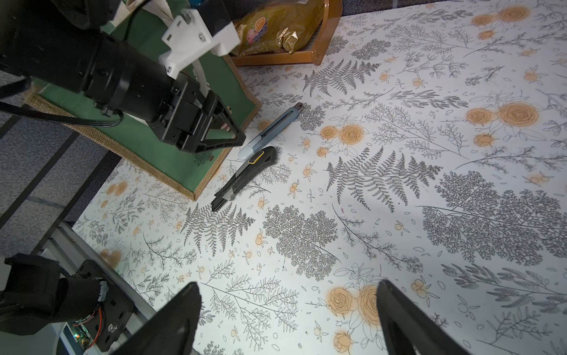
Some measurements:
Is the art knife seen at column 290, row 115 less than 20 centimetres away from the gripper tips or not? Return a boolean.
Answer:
False
